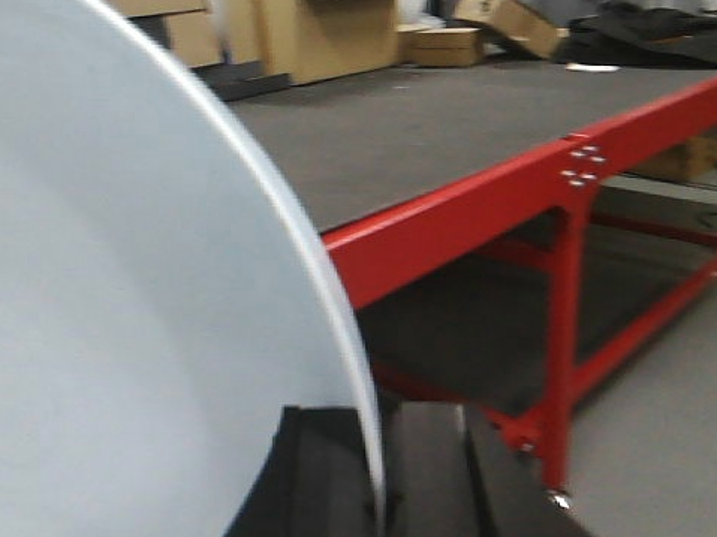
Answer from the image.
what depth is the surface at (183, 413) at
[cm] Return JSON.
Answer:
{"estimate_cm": 13.9}
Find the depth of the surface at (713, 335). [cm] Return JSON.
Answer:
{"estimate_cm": 223.6}
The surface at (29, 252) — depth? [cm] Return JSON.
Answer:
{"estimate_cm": 14.3}
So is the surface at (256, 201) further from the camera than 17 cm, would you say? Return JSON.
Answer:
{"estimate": false}
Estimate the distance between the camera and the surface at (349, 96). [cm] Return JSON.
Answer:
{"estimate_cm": 162.9}
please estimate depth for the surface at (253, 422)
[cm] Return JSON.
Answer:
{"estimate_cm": 13.1}
